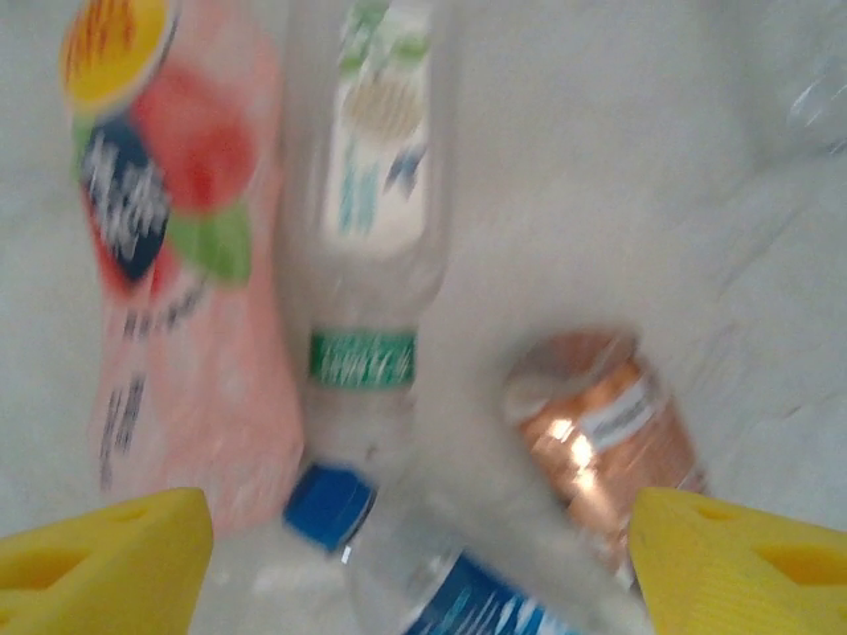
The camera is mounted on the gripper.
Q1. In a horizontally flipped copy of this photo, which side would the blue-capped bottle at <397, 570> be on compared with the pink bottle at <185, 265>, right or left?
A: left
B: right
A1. A

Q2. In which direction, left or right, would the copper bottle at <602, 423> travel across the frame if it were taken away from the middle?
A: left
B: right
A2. B

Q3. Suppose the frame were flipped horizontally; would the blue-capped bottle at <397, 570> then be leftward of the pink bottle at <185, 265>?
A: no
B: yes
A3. B

